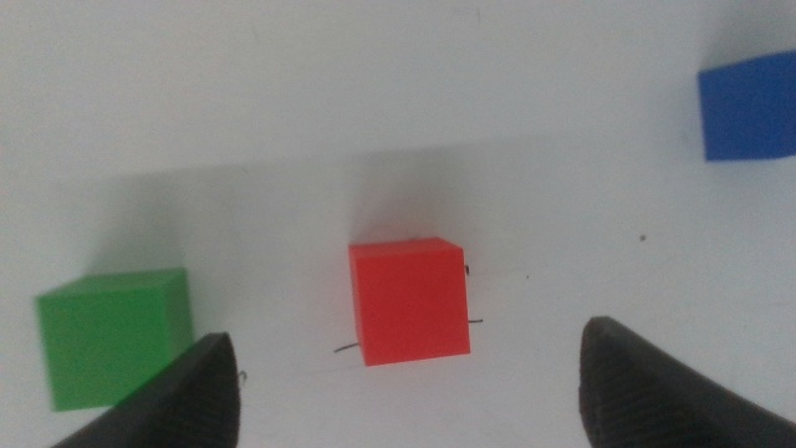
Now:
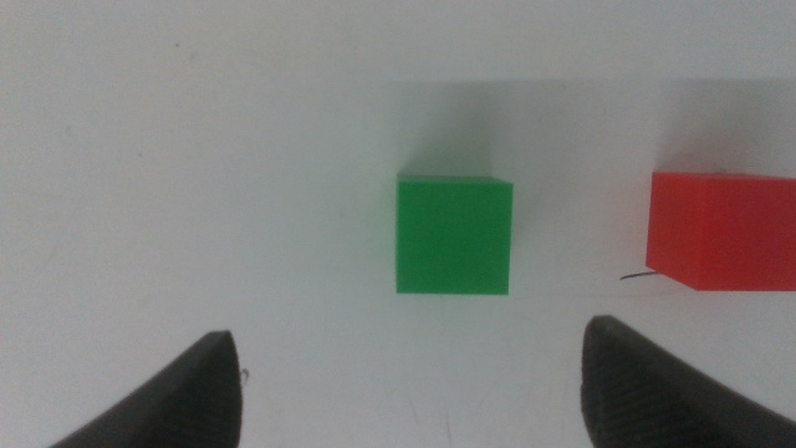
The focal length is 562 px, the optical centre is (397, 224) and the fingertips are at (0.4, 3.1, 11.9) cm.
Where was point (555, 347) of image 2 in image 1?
[278, 430]
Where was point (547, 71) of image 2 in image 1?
[225, 156]
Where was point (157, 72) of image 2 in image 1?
out of view
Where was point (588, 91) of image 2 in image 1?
[270, 172]
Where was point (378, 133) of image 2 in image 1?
[55, 235]
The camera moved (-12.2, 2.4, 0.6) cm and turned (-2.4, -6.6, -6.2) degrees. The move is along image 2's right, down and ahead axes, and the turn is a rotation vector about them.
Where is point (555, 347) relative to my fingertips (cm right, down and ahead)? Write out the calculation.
Same point in image 1: (278, 430)
Lens distortion: small
Without the rotation = (278, 430) rotated by (2.4, 6.6, 6.2) degrees = (326, 390)
Disparity in x = 326 − 555 = -229 px
Pixels from centre = 326 − 397 = -71 px
Depth = (focal length × move right − pixels from centre × move ahead) ÷ disparity = (562 × (-12.2) − (-71) × 0.6) ÷ (-229) = (-6856.4 − (-42.6)) ÷ (-229) = -6813.8 ÷ (-229) = 29.8 cm
Right of the camera = (x − centre x) × depth ÷ focal length = (555 − 397) × 29.8 ÷ 562 = 8.4 cm
Down from the camera = (y − centre y) × depth ÷ focal length = (347 − 224) × 29.8 ÷ 562 = 6.5 cm
From the fingertips = (right, down, depth) − fingertips = (8.4, 6.5, 29.8) − (0.4, 3.1, 11.9) = (8.0, 3.4, 17.9) cm
Between the fingers? no
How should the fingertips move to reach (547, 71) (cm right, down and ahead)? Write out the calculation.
Same point in image 1: (225, 156)
Lens distortion: small
Without the rotation = (225, 156) rotated by (2.4, 6.6, 6.2) degrees = (302, 120)
Disparity in x = 302 − 547 = -245 px
Pixels from centre = 302 − 397 = -95 px
Depth = (focal length × move right − pixels from centre × move ahead) ÷ disparity = (562 × (-12.2) − (-95) × 0.6) ÷ (-245) = (-6856.4 − (-57)) ÷ (-245) = -6799.4 ÷ (-245) = 27.8 cm
Right of the camera = (x − centre x) × depth ÷ focal length = (547 − 397) × 27.8 ÷ 562 = 7.4 cm
Down from the camera = (y − centre y) × depth ÷ focal length = (71 − 224) × 27.8 ÷ 562 = -7.6 cm
From the fingertips = (right, down, depth) − fingertips = (7.4, -7.6, 27.8) − (0.4, 3.1, 11.9) = (7.0, -10.7, 15.9) cm
Between the fingers? no
